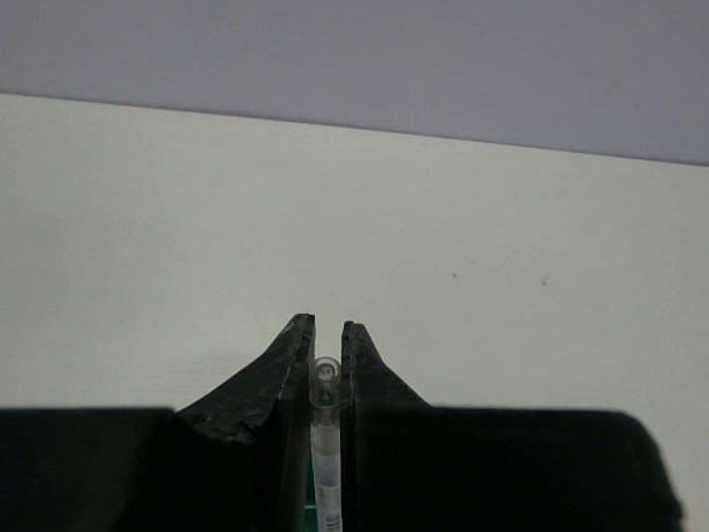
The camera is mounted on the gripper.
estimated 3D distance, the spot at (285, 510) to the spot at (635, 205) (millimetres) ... 494
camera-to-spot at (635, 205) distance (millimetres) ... 479
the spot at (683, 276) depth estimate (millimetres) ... 452
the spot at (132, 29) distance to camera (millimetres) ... 388
